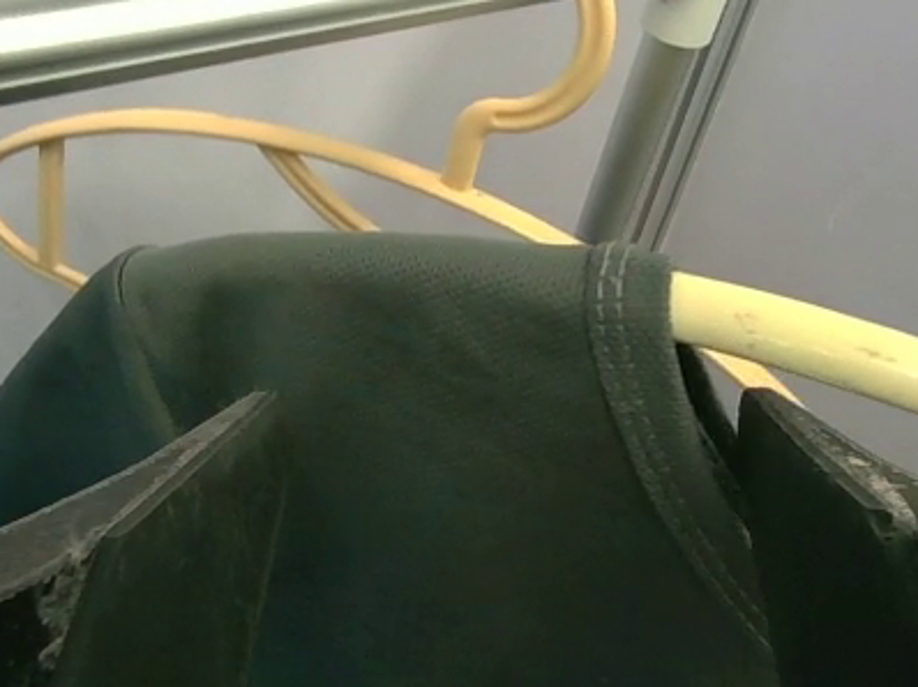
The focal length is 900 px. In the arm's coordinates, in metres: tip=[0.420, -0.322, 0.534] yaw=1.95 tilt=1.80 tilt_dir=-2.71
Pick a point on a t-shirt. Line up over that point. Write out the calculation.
T-shirt: at (513, 637)
Spot straight below the gripper: (509, 405)
Gap right in the picture ≈ 0.009 m
Gap up in the picture ≈ -0.018 m
Picture right, in the arm's axes = (cos(yaw), sin(yaw)) = (cos(1.95), sin(1.95)) = (-0.370, 0.929)
Picture up, in the arm's axes = (-sin(yaw), cos(yaw)) = (-0.929, -0.370)
Move = gap right × picture right + gap up × picture up = 0.009 × (-0.370, 0.929) + (-0.018) × (-0.929, -0.370) = (0.013, 0.015) m
Target = tip + move = (0.420, -0.322) + (0.013, 0.015) = (0.433, -0.307) m
Distance to move = √(0.013² + 0.015²) = 0.01985 m
Lined up already (within 0.02 m)? 0.01985 < 0.02, so yes
